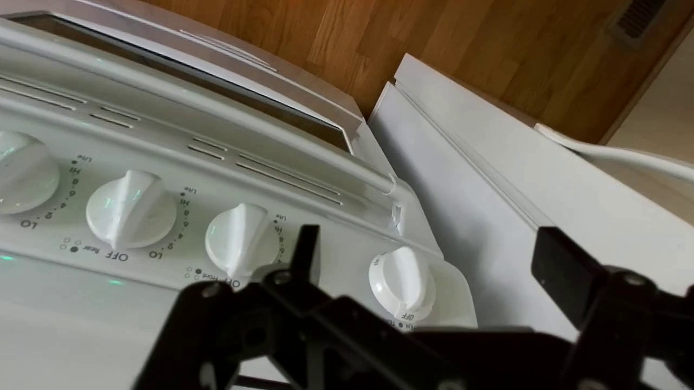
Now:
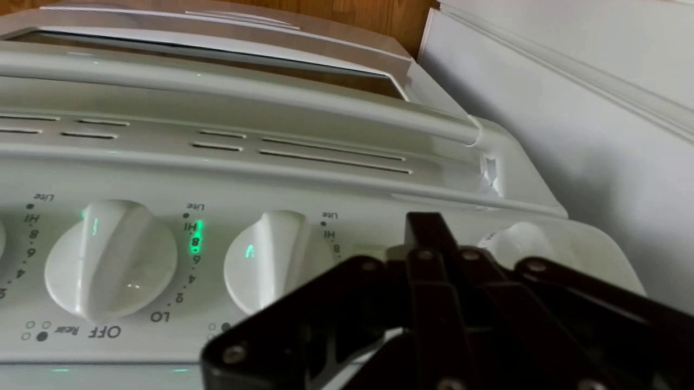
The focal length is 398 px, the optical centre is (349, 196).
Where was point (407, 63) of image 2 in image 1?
[359, 121]
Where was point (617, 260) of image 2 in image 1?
[463, 290]
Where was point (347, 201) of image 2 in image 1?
[294, 211]
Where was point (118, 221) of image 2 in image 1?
[148, 186]
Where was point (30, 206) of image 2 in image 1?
[74, 162]
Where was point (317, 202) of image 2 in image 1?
[274, 207]
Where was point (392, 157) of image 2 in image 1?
[330, 191]
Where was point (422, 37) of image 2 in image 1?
[376, 103]
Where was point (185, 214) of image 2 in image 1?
[182, 193]
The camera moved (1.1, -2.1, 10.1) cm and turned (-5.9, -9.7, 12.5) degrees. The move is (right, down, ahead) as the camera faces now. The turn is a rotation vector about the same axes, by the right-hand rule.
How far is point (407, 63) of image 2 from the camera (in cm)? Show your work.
Match in image 1: (359, 121)
Lens distortion: small
Corrected for the turn = (359, 121) rotated by (5.9, 9.7, -12.5) degrees = (406, 68)
Parallax in y = 68 − 63 = 5 px, too small to triangulate
Depth ≈ 64.9 cm
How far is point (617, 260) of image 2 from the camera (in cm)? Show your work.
Match in image 1: (463, 290)
Lens distortion: small
Corrected for the turn = (463, 290) rotated by (5.9, 9.7, -12.5) degrees = (552, 217)
Parallax in x = 552 − 617 = -65 px
Pixels from centre = 552 − 349 = 203 px
Depth = (focal length × move right − pixels from centre × move ahead) ÷ parallax = (398 × 1.1 − 203 × 10.1) ÷ (-65) = (437.8 − 2050.3) ÷ (-65) = -1612.5 ÷ (-65) = 24.8 cm
